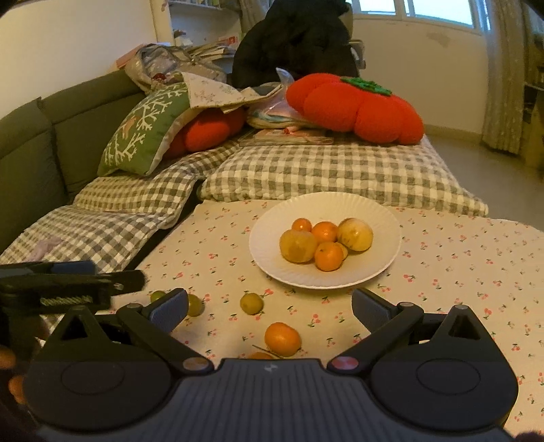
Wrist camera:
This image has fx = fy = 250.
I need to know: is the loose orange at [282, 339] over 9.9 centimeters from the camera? Yes.
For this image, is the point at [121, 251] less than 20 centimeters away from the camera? No.
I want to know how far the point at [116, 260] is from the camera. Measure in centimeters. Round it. The depth is 38 centimeters.
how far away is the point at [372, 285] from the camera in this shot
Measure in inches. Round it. Around 12 inches.
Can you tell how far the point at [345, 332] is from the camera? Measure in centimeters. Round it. About 26 centimeters.
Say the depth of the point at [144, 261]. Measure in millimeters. Roughly 420 millimeters from the viewpoint.
